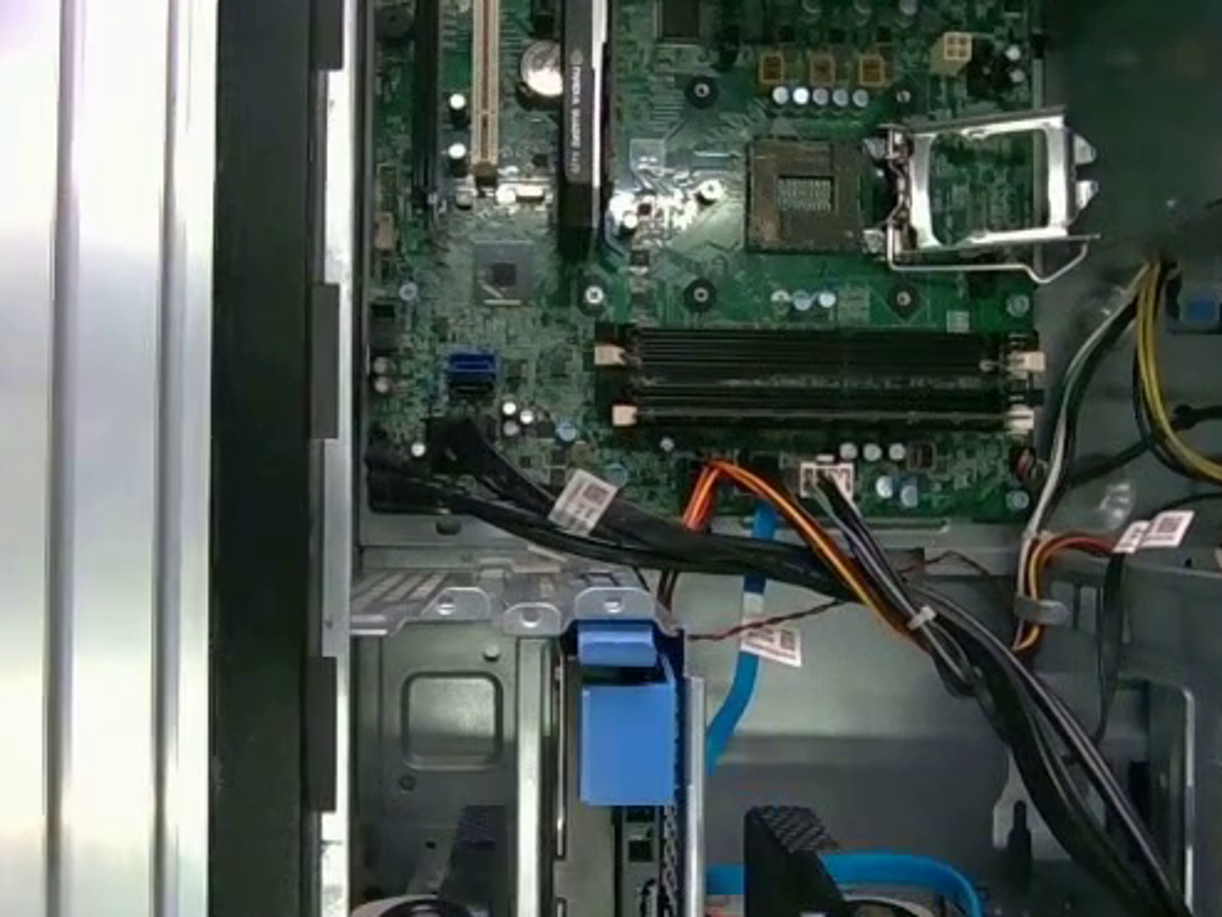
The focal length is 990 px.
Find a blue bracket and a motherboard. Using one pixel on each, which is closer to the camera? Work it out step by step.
Blue bracket: pixel (633, 692), depth ~ 21.5 cm
Motherboard: pixel (643, 68), depth ~ 36.1 cm
Comparison: 21.5 < 36.1
Answer: blue bracket
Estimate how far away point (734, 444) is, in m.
0.353
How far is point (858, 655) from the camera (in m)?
0.380
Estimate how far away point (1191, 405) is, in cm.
37.7
